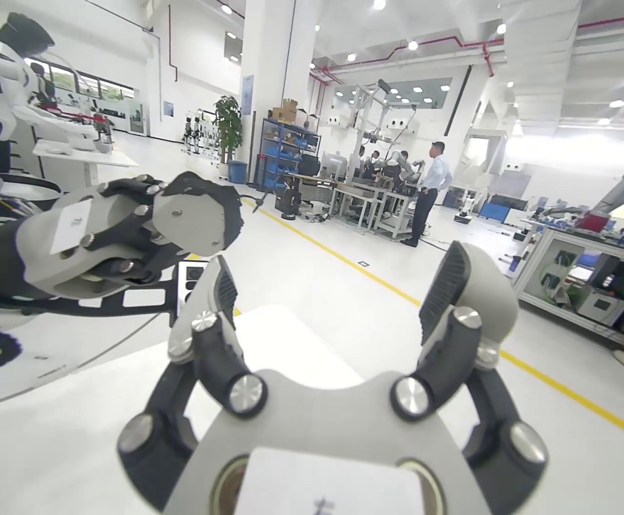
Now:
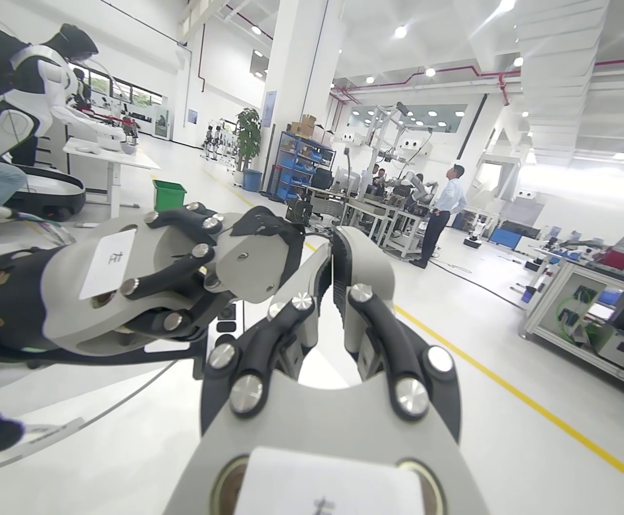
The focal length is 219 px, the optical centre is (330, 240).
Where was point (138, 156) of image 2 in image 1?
[114, 155]
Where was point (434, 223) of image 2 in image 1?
[422, 202]
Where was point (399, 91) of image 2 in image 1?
[382, 68]
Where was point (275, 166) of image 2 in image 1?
[260, 155]
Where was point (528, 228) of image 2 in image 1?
[516, 200]
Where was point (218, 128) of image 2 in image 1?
[197, 119]
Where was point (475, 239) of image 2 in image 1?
[464, 215]
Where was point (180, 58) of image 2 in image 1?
[147, 46]
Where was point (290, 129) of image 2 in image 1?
[271, 115]
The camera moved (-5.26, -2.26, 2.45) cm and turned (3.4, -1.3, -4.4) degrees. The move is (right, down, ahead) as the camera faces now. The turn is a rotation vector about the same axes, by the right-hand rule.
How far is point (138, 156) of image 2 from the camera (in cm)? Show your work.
Match in image 1: (114, 155)
Lens distortion: small
Without the rotation = (114, 155) rotated by (-3.4, 1.3, 4.4) degrees = (135, 156)
Disparity in x = 135 - 138 = -3 px, too small to triangulate
Estimated depth: about 222.0 cm
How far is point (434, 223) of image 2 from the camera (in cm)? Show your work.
Match in image 1: (422, 202)
Lens distortion: small
Without the rotation = (422, 202) rotated by (-3.4, 1.3, 4.4) degrees = (429, 222)
Disparity in x = 429 - 434 = -5 px, too small to triangulate
Estimated depth: about 371.9 cm
